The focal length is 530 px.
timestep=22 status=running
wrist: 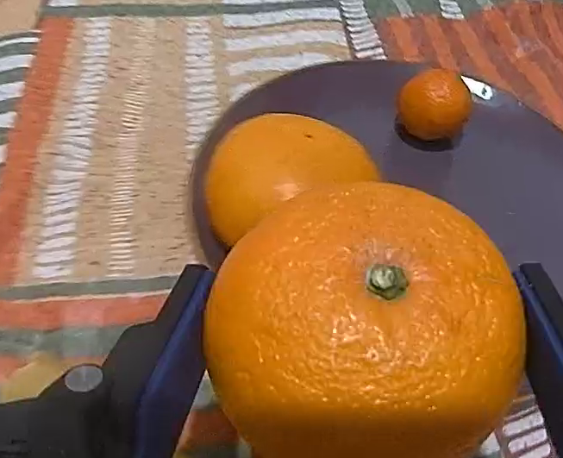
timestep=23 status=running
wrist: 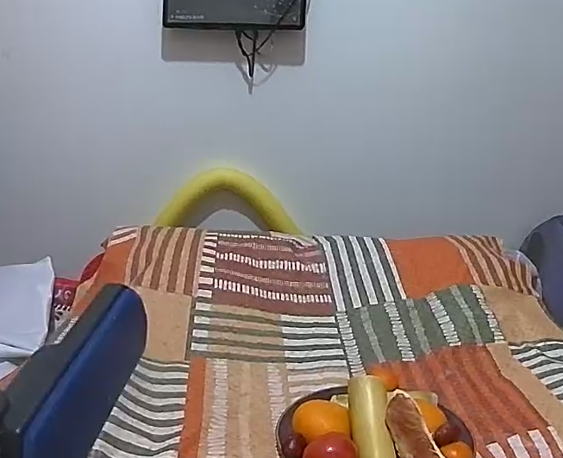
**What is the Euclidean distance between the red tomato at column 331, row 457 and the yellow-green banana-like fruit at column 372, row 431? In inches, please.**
2.0in

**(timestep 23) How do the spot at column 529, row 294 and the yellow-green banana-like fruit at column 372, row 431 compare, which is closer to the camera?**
the yellow-green banana-like fruit at column 372, row 431

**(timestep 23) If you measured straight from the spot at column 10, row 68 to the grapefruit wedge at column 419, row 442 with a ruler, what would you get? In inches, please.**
59.9in

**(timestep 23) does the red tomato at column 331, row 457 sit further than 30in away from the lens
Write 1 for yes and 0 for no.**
0

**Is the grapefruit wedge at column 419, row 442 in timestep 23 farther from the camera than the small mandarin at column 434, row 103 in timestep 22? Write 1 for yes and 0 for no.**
1

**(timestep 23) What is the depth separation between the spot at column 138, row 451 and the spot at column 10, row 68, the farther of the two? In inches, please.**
37.2in

